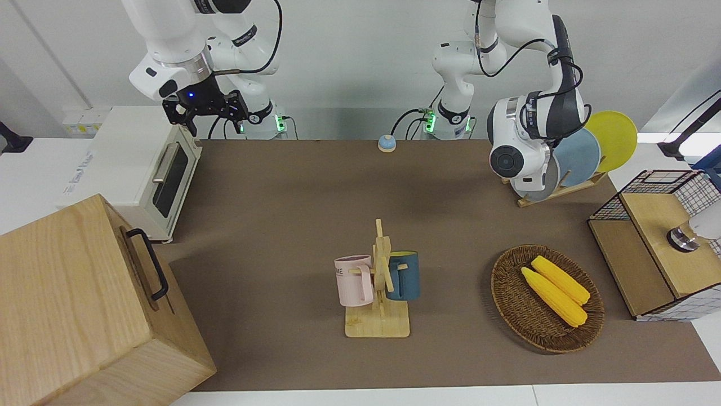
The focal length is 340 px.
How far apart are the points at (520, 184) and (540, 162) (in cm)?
8.5
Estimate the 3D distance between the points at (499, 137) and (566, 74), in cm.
16.9
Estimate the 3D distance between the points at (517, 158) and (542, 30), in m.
0.271
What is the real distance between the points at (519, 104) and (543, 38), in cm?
14.3
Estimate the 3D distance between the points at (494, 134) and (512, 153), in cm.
7.2
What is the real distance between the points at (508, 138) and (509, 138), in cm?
0.2
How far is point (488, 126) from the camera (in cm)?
78.4
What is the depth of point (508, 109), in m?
0.738
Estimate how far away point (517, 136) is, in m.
0.734
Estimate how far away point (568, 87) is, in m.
0.676
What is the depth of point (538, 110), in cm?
69.8
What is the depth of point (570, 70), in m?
0.688
